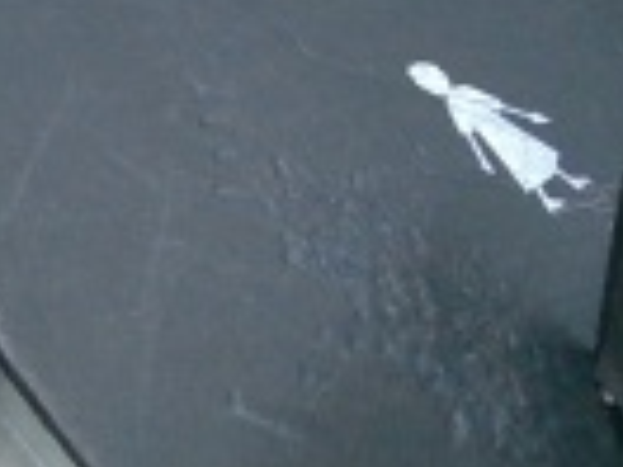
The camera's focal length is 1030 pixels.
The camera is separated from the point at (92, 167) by 94 millimetres.
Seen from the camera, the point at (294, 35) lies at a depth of 119 millimetres.
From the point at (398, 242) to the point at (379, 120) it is 17 millimetres.
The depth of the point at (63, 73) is 99 millimetres.
